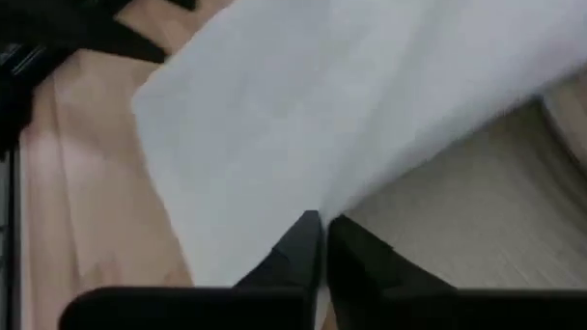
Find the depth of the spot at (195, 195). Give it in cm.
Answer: 18.7 centimetres.
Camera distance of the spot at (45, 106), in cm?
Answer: 31.9 centimetres.
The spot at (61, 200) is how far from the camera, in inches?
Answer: 9.4 inches.
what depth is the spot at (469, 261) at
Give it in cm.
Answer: 11.8 centimetres.
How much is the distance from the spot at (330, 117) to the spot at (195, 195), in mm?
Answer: 92 millimetres.
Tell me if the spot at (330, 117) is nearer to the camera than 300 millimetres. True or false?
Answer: True.
